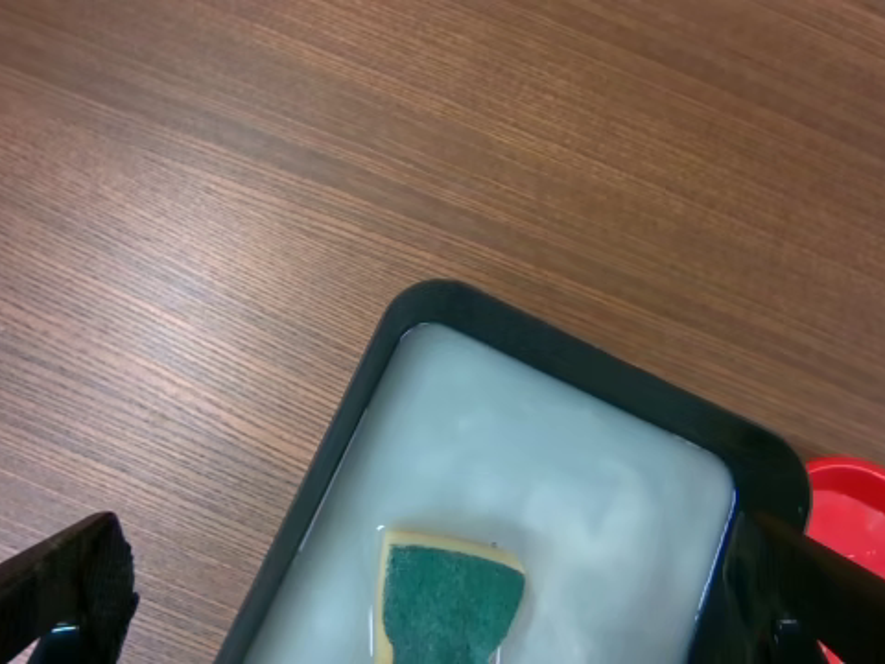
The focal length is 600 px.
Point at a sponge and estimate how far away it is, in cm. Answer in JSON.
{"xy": [452, 580], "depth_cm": 22.3}
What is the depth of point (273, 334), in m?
0.27
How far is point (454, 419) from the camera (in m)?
0.27
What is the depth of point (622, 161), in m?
0.31
